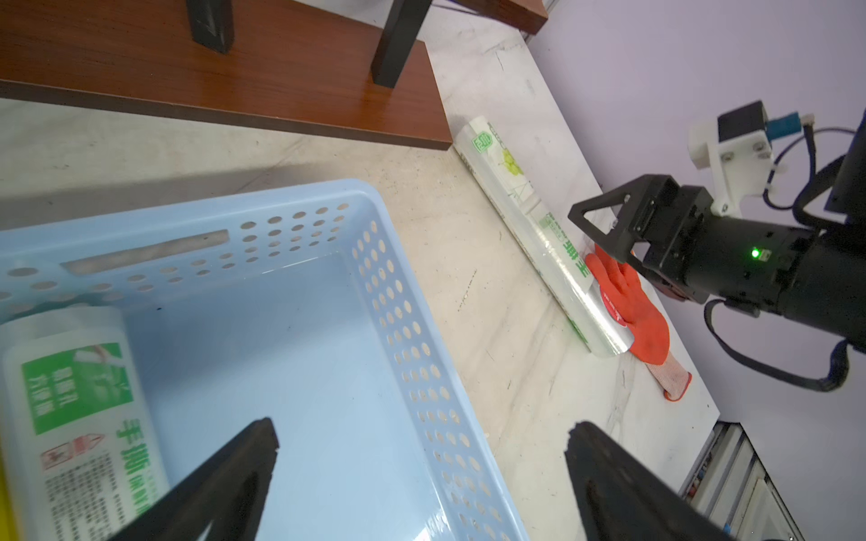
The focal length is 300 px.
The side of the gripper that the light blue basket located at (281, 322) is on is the left.
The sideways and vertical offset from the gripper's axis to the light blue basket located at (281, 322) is 11.1 cm to the left and 5.2 cm down.
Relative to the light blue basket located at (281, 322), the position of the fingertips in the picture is lower.
